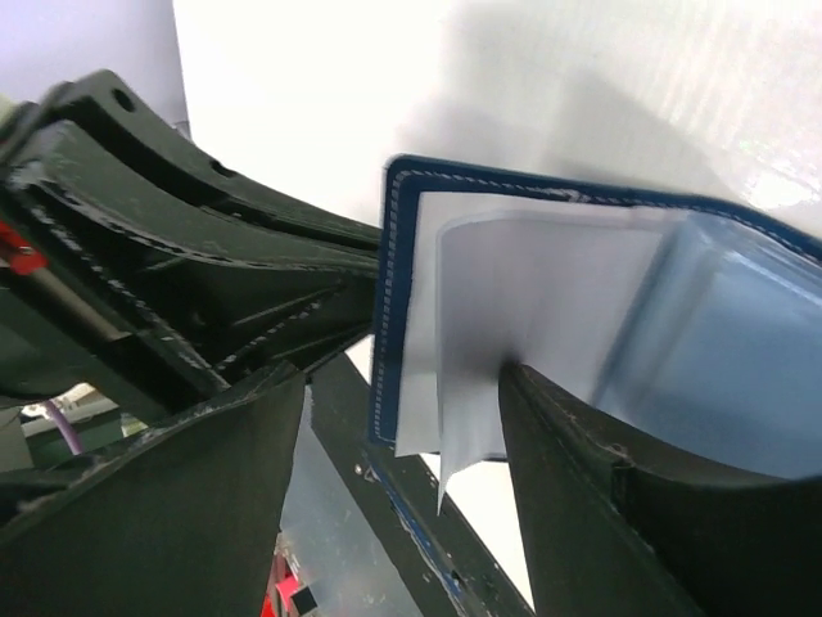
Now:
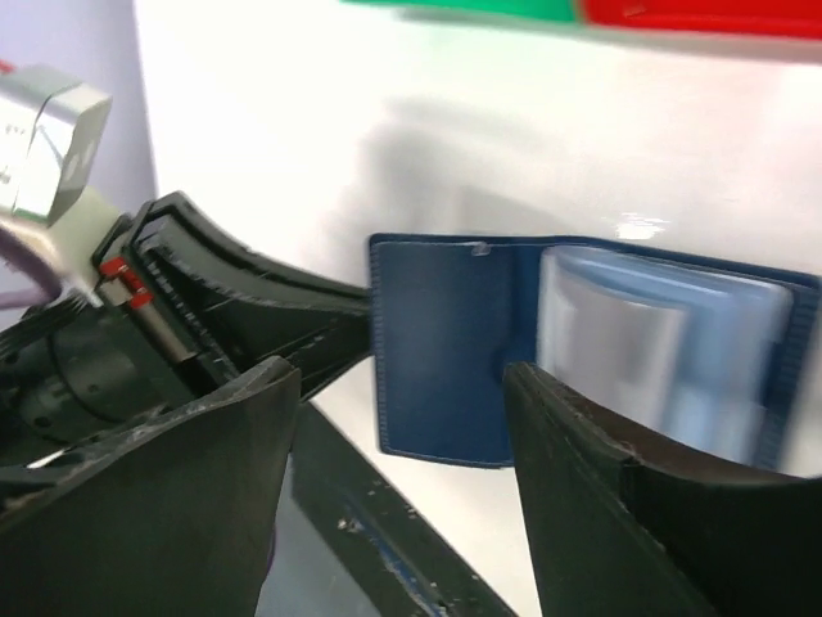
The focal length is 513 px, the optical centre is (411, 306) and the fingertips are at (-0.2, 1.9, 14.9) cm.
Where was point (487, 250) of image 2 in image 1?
[583, 202]
